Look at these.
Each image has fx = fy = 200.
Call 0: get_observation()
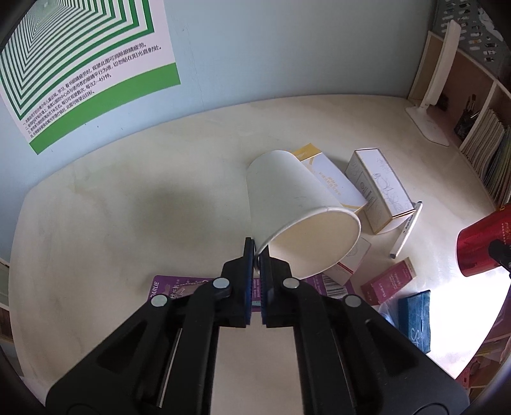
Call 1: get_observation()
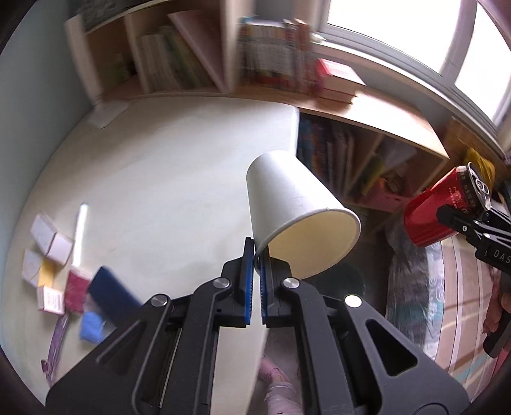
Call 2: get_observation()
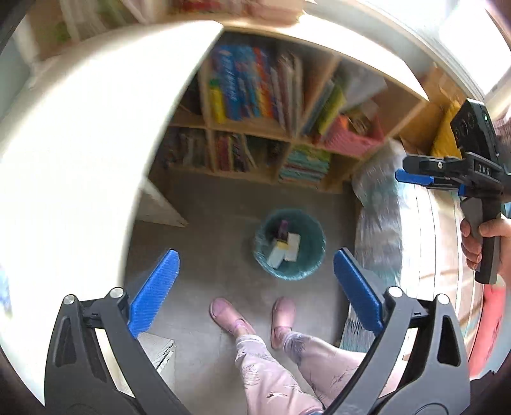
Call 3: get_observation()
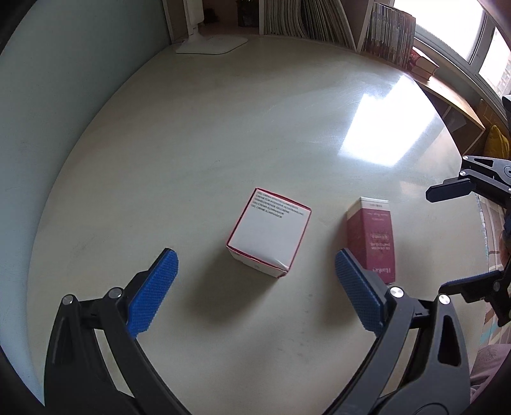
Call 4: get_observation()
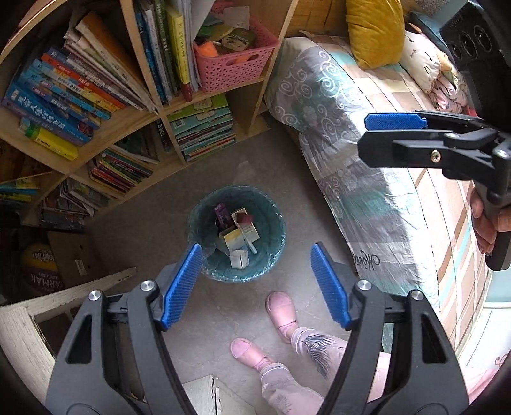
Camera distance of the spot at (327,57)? About 41.0 cm.
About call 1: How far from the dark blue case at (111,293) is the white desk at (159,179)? About 19.1 cm.
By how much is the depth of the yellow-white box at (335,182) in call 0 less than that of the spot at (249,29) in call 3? 16.7 cm.
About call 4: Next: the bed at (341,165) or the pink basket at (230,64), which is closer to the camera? The pink basket.
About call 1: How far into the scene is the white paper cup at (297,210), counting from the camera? About 10.3 cm.
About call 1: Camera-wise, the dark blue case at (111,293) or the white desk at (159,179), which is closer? The dark blue case.
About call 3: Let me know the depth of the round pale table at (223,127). About 21.0 cm.
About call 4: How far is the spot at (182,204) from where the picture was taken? About 72.0 cm.
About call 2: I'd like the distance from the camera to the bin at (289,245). About 76.1 cm.
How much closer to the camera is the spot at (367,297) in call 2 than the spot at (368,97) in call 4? 33.8 cm.
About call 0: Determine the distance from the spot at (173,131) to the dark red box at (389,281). About 43.7 cm.
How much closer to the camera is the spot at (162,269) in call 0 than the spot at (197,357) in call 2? 44.7 cm.
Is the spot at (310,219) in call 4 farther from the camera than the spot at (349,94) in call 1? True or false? True.
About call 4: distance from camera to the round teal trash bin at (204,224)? About 54.6 cm.
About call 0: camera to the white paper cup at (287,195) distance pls About 11.7 cm.
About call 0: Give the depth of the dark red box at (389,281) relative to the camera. About 16.8 cm.
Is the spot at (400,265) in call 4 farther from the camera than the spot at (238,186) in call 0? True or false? True.
